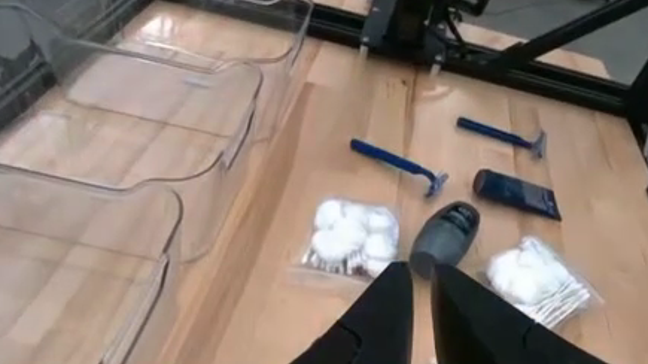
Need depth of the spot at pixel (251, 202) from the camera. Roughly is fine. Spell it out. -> Forty-seven centimetres.
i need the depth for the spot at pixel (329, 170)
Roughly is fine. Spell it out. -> Fifty-two centimetres.
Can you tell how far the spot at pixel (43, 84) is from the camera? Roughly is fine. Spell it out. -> Fifty-four centimetres.
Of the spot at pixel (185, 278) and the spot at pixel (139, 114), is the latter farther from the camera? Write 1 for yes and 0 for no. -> 1
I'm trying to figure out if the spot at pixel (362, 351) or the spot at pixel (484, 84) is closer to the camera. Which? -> The spot at pixel (362, 351).
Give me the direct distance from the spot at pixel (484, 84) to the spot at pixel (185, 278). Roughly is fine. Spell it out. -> Fifty-one centimetres.
